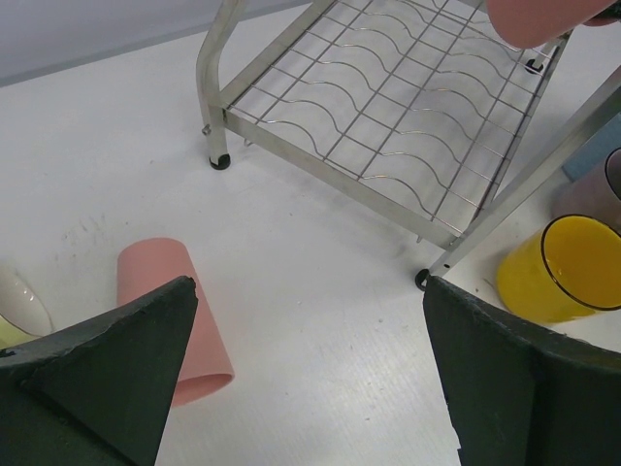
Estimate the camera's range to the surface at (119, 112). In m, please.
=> 0.450
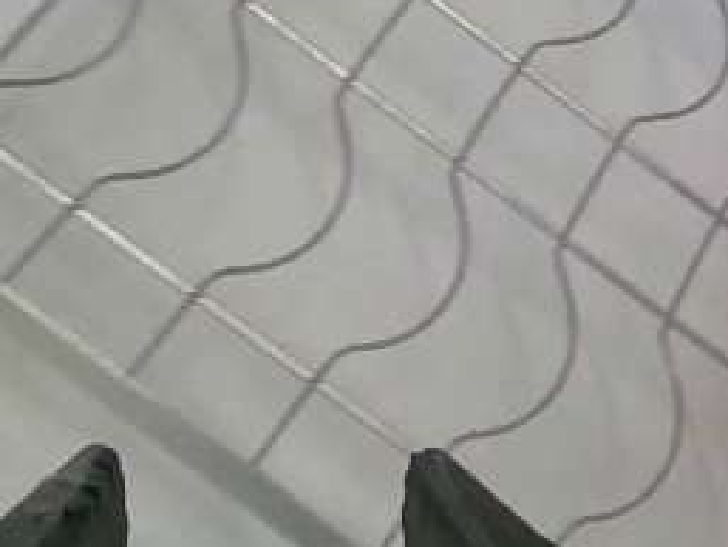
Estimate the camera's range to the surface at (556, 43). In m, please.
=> 0.405
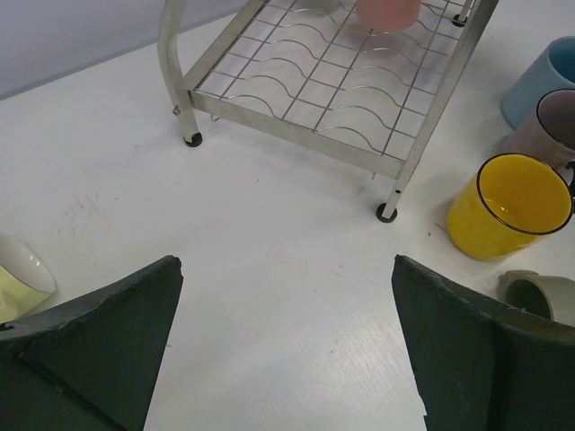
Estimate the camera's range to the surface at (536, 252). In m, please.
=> 0.389
